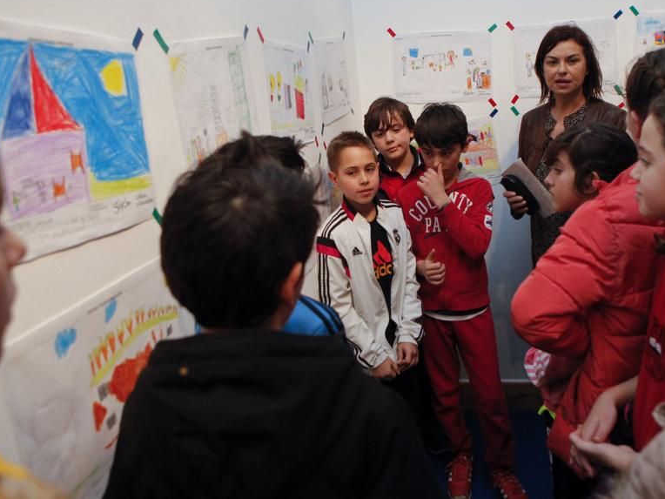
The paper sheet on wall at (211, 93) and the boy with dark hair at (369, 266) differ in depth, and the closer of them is the paper sheet on wall.
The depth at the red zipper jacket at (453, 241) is 214 centimeters.
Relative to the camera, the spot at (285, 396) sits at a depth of 80 centimeters.
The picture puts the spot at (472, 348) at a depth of 219 centimeters.
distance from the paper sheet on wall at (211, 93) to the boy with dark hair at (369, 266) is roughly 70 centimeters
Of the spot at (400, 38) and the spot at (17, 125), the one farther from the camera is the spot at (400, 38).
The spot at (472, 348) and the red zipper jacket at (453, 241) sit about 38 centimeters from each other.
